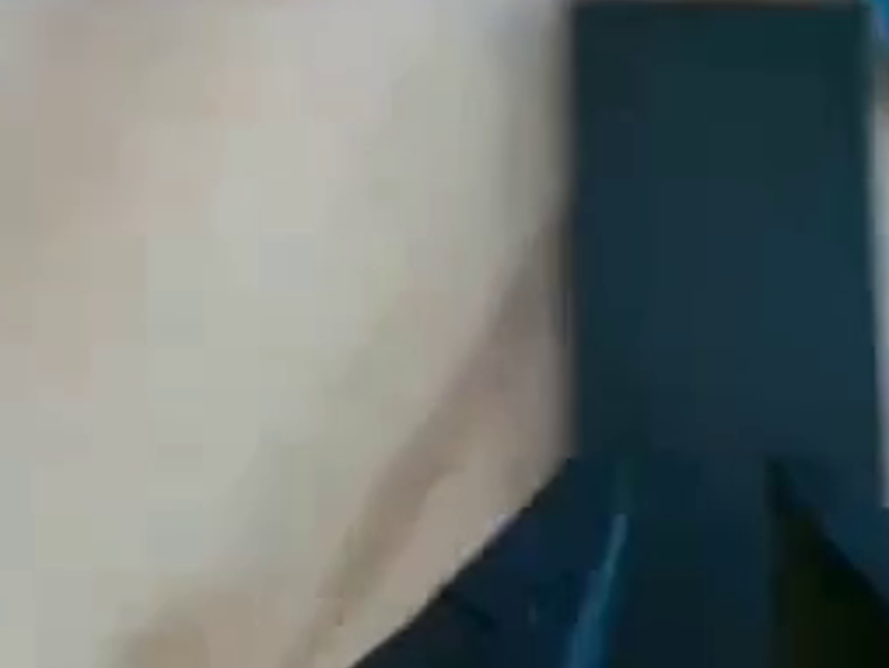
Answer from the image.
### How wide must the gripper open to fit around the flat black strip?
0.047 metres

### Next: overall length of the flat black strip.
0.069 metres

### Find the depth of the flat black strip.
0.174 metres

